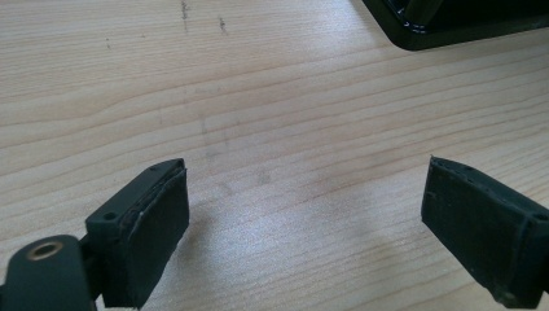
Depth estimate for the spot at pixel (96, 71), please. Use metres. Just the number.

0.146

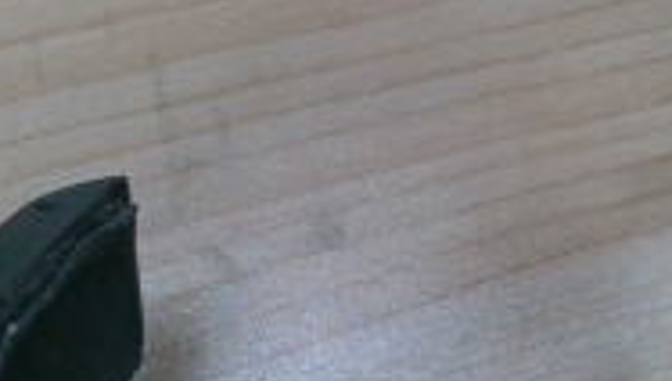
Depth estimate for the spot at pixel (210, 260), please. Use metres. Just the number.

0.121

